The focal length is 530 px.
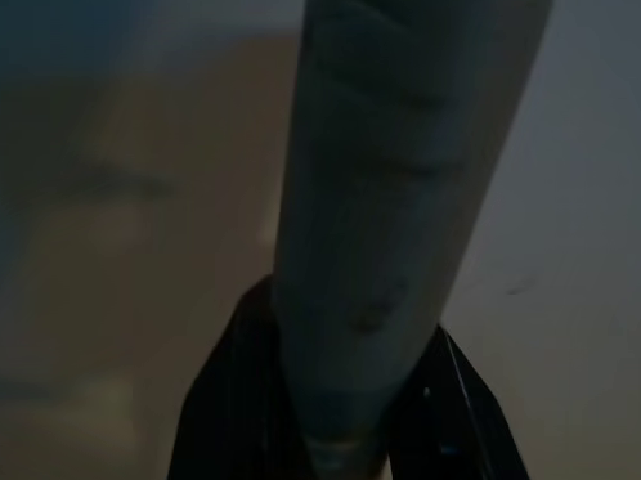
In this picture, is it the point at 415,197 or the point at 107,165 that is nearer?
the point at 415,197

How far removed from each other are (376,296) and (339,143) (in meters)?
0.02

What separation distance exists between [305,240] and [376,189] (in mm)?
10

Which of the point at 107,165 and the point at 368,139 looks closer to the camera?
the point at 368,139

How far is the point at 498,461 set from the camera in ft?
0.21

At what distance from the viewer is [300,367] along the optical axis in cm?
6.9

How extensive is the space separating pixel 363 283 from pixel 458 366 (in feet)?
0.07

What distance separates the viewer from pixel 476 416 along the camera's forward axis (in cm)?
6.8

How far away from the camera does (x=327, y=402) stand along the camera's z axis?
0.07 meters

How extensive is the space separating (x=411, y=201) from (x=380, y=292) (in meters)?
0.01

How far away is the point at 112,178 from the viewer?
0.16 metres

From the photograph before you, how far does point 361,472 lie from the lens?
0.08 meters

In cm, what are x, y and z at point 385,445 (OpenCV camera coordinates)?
(1.0, 3.1, 7.9)

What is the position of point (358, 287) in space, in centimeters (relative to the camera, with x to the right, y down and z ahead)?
(0.4, 0.6, 6.2)

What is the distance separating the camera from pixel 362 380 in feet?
0.23

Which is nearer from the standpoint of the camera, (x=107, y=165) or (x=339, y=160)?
(x=339, y=160)

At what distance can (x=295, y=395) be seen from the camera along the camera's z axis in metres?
0.07

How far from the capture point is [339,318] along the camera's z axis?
2.51 inches

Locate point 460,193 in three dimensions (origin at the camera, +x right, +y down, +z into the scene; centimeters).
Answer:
(1.6, -0.5, 6.1)
